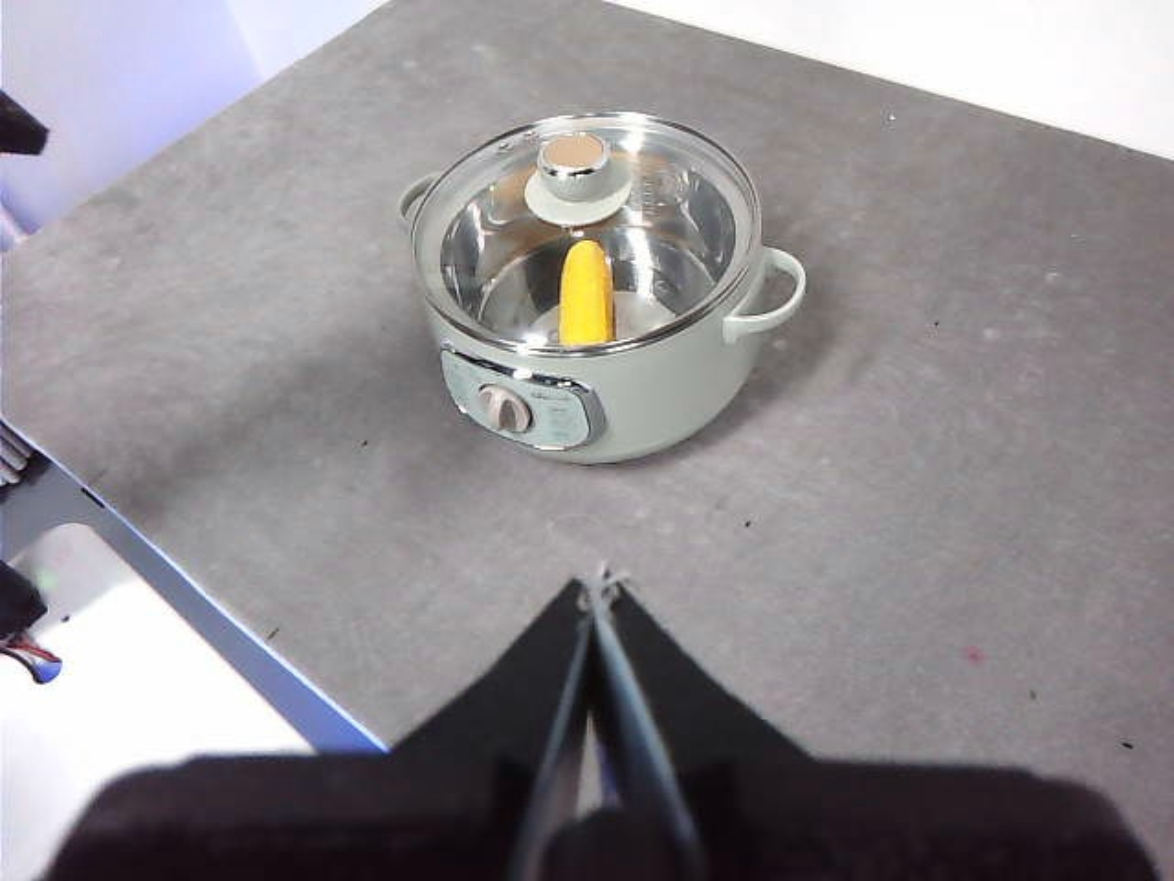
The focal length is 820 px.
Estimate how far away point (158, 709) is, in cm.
52.8
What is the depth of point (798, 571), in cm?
54.4
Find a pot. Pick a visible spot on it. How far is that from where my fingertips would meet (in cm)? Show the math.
Where the fingertips would meet: pixel (600, 597), depth ≈ 13.4 cm
Pot: pixel (608, 395), depth ≈ 51.9 cm
Forward = object depth − fingertip depth = 51.9 − 13.4 = 38.5 cm
Right of the fingertips ≈ 0.4 cm
Down from the fingertips ≈ -5.3 cm
Straight-line distance = √(forward² + right² + down²) = √(38.5² + 0.4² + (-5.3)²) = 38.9 cm
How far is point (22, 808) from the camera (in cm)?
49.9
